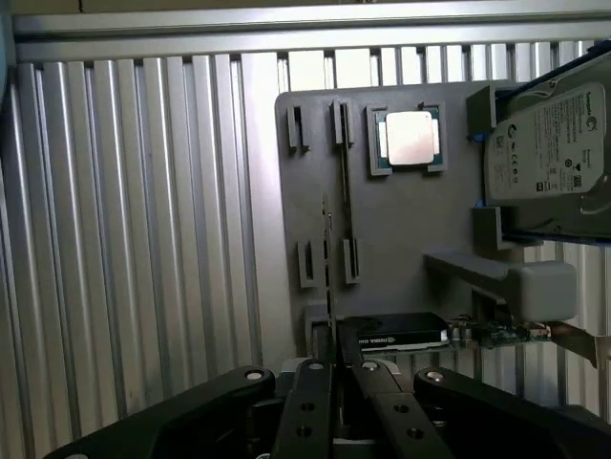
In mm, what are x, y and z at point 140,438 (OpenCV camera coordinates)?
(-33, 41, 75)

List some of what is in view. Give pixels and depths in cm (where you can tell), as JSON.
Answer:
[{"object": "ram", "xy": [326, 258]}, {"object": "processor chip", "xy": [413, 138], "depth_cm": 30.2}, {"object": "hard drive", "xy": [549, 153], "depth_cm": 23.9}, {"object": "grey fixture", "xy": [401, 229], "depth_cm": 32.1}]

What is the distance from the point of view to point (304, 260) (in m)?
0.311

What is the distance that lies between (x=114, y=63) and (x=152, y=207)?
4.81 inches

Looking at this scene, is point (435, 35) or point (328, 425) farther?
point (435, 35)

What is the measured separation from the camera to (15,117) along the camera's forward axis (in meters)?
0.303

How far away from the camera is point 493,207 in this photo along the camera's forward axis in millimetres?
294

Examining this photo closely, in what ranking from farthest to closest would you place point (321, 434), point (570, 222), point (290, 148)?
point (290, 148)
point (570, 222)
point (321, 434)

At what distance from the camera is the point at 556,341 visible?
24.5 centimetres

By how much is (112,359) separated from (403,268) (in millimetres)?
263

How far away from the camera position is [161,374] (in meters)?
0.324

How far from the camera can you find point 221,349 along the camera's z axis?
326 millimetres

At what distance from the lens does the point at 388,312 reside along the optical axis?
323 millimetres

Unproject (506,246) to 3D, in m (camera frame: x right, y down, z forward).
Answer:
(0.155, 0.009, 0.288)

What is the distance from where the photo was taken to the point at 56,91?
1.003 ft

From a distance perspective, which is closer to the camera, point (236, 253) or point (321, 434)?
point (321, 434)

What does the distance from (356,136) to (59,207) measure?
255 mm

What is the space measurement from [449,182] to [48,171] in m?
0.337
